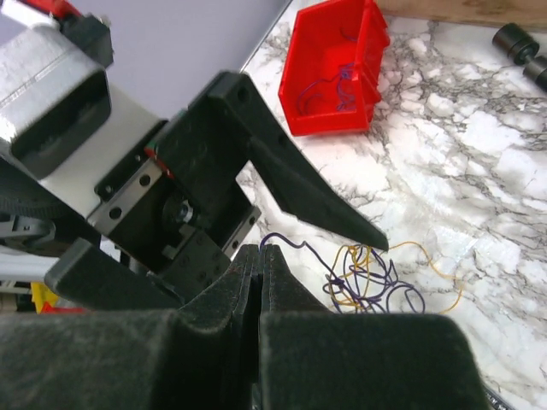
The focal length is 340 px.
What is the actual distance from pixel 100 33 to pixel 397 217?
0.361 m

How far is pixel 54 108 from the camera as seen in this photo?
10.9 centimetres

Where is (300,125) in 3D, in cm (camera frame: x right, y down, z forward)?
(3.5, -11.7, 48.0)

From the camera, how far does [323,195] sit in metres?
0.179

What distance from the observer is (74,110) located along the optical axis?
12.2 centimetres

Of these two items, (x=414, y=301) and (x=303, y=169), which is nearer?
(x=303, y=169)

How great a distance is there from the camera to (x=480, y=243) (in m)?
0.343

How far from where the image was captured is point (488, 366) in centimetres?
31.1

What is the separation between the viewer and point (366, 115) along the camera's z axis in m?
0.419

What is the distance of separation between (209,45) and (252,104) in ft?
1.872

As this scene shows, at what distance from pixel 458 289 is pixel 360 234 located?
22.1 centimetres

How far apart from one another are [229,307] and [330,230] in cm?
13.1

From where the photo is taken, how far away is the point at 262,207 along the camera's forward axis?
532 millimetres

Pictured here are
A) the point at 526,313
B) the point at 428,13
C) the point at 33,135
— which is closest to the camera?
the point at 33,135

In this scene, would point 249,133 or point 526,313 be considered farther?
point 526,313

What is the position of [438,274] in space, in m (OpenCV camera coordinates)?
(0.175, 0.073, 0.358)

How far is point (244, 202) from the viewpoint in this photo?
0.741ft
